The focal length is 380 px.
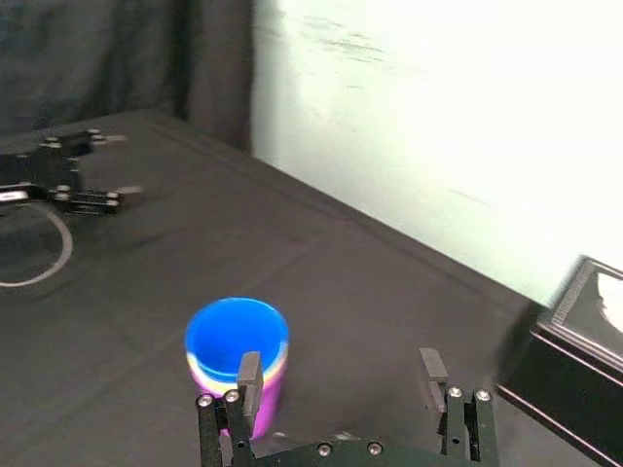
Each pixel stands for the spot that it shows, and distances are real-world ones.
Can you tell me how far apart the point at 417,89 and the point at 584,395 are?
58.0cm

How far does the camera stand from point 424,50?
2.195ft

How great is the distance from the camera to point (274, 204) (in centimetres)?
57.3

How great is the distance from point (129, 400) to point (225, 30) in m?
0.760

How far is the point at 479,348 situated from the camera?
0.388 metres

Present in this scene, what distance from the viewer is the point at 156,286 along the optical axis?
16.74 inches

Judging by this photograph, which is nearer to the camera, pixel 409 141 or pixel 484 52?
pixel 484 52

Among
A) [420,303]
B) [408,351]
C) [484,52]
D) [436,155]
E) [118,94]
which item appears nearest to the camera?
[408,351]

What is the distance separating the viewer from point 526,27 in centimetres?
55.3

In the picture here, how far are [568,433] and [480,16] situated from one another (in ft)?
1.900

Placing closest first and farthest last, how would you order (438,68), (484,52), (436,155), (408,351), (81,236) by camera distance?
(408,351)
(81,236)
(484,52)
(438,68)
(436,155)

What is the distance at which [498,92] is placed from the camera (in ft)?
2.014

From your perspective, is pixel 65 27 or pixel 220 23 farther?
pixel 220 23

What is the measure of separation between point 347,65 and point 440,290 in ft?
1.801

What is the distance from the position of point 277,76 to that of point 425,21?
41.0 centimetres

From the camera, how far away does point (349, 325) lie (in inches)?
15.77

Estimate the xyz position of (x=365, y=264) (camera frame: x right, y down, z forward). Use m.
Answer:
(0.063, 0.031, 0.480)

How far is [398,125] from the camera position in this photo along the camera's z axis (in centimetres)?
76.8

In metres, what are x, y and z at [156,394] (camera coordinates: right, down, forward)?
(-0.136, 0.132, 0.325)

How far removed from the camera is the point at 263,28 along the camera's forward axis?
910 mm

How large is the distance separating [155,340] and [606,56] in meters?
0.654

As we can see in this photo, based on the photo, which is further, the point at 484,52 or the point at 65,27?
the point at 65,27

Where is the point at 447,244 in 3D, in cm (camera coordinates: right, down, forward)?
(27.8, 1.0, 80.7)
